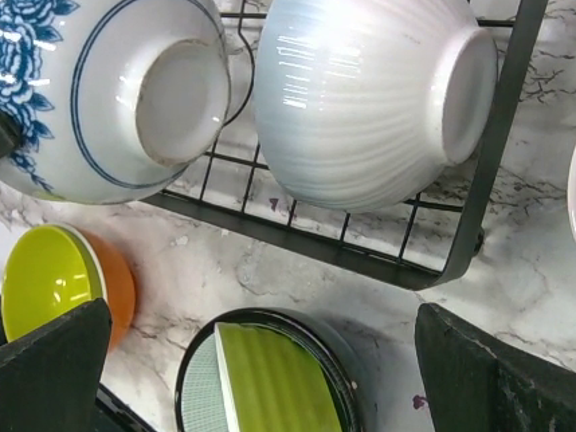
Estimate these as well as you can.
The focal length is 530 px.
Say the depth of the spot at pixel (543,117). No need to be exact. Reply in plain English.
Roughly 27 centimetres.
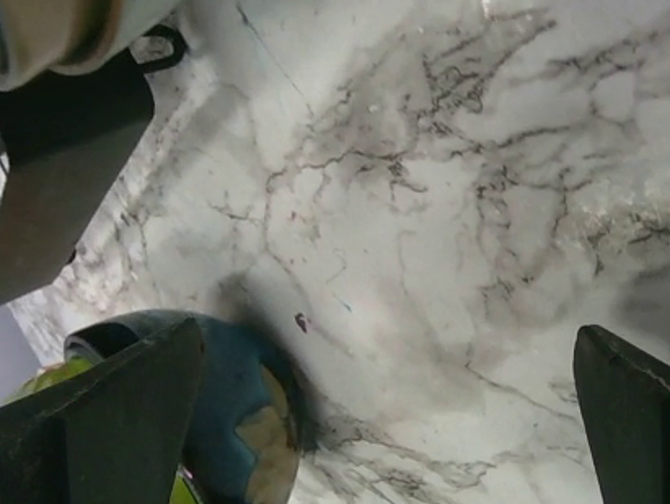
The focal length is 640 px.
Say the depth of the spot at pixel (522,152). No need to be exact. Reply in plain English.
Roughly 15 centimetres.
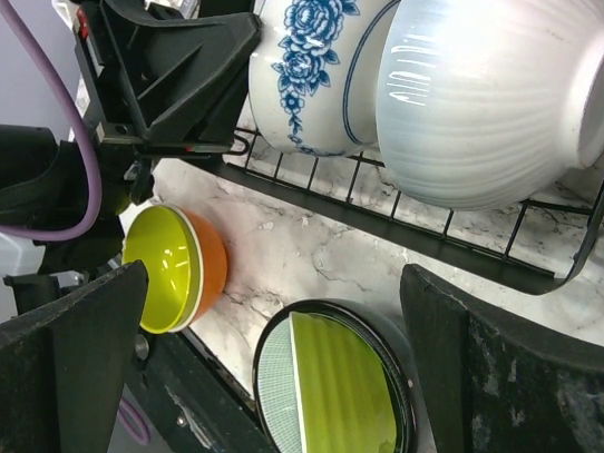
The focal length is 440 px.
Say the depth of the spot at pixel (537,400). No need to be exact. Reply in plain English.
Roughly 7 centimetres.
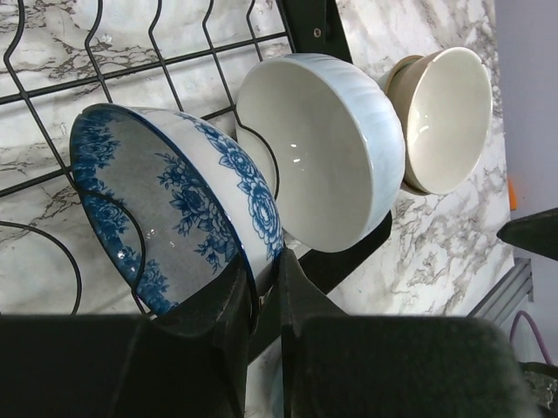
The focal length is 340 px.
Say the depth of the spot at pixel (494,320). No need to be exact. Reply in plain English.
Roughly 57 centimetres.
